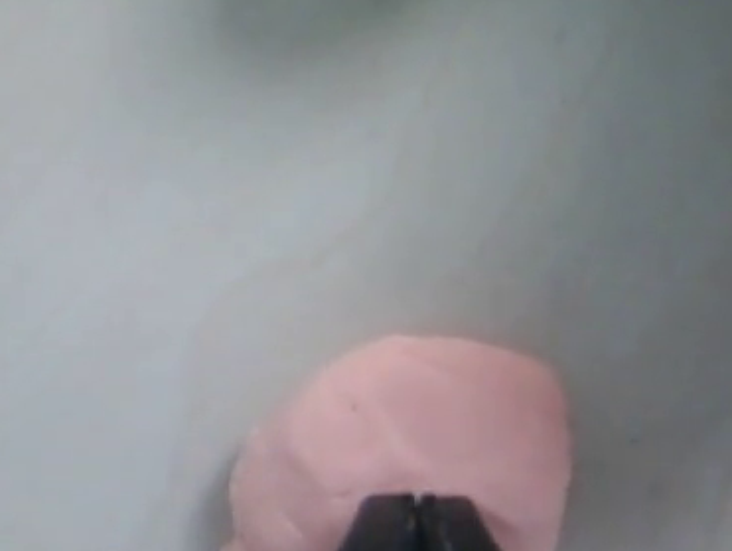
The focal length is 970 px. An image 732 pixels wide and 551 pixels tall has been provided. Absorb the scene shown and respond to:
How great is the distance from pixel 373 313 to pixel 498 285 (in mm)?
18

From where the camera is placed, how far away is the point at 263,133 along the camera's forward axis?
135 mm

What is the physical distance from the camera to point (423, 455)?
0.129 meters

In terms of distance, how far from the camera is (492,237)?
5.44 inches

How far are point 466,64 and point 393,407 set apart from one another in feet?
0.159

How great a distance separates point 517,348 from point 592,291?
0.045 ft

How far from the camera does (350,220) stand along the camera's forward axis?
137mm

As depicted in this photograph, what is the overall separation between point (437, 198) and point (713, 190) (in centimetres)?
4.0

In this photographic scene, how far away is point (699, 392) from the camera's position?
14.3 cm

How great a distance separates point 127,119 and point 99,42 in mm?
10

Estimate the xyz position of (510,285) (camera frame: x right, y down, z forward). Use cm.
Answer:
(2.1, 0.1, 13.9)

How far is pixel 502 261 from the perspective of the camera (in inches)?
5.46

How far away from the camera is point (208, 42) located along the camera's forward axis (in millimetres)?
133

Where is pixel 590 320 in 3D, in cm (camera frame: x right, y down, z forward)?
(3.3, 0.7, 14.0)

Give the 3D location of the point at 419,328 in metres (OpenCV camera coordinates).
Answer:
(0.008, 0.008, 0.140)

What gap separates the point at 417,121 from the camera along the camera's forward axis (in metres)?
0.136

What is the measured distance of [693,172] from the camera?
0.453 feet

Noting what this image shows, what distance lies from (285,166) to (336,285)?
0.059ft
